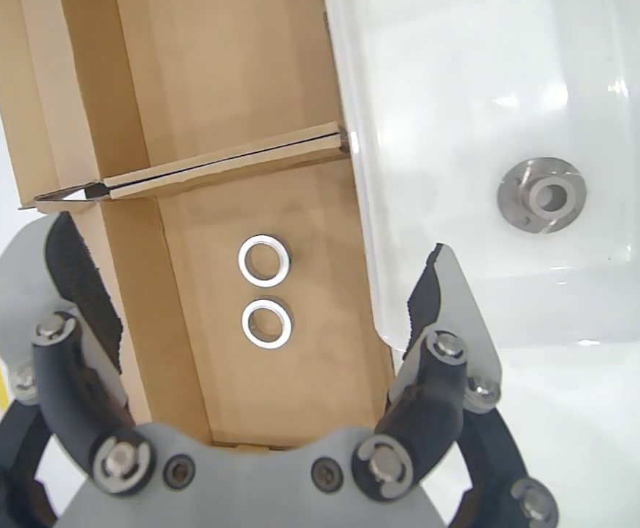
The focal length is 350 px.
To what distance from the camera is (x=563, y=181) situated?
260mm

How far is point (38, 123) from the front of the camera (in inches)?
15.13

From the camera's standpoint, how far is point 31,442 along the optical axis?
7.0 cm

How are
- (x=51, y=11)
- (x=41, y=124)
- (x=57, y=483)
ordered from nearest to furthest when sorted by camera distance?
(x=51, y=11)
(x=41, y=124)
(x=57, y=483)

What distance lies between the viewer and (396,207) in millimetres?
301

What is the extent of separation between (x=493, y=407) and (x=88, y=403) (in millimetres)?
89

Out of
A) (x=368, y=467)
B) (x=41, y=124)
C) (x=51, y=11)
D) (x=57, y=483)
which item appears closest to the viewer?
(x=368, y=467)

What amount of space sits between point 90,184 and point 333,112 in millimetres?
225

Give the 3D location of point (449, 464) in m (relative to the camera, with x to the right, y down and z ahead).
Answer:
(0.116, 0.181, 0.353)

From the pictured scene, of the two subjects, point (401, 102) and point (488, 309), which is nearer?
point (401, 102)

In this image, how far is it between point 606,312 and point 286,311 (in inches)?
9.60

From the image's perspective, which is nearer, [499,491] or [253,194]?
[499,491]

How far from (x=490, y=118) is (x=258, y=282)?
0.755 feet

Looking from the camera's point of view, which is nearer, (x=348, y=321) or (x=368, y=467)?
(x=368, y=467)

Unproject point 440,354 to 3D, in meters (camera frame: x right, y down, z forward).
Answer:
(0.027, 0.020, 0.088)

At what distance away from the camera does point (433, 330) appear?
0.093 meters

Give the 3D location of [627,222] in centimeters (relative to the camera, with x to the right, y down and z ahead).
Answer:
(22.3, -3.1, 28.1)

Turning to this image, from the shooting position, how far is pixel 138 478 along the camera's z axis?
0.181 ft

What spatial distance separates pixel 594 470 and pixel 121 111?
536mm

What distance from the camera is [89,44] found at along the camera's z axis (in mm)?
264

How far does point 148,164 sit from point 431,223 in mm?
276

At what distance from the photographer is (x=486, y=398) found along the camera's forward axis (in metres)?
0.089

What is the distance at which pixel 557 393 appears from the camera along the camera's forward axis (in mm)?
322
